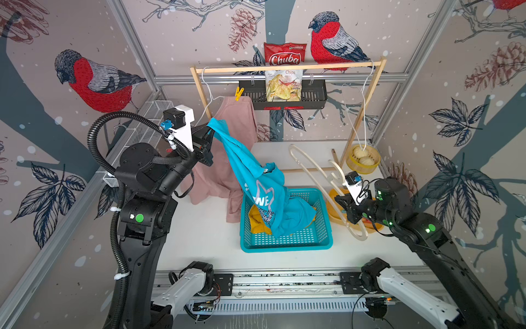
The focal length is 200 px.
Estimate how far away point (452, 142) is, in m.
0.741
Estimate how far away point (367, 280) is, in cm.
66.3
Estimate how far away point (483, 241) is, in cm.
64.5
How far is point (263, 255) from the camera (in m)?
0.839
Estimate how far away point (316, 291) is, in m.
0.738
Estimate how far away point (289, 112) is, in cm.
115.3
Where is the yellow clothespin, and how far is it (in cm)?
(239, 92), 78.2 cm
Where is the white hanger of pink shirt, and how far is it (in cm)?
(202, 69), 61.0 cm
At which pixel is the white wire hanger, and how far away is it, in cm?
(344, 84), 102.1 cm
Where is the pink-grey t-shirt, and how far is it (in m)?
(222, 181), 0.911 m
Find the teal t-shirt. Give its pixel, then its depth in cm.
(266, 190), 69.8 cm
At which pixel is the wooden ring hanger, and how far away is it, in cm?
(336, 176), 60.9 cm
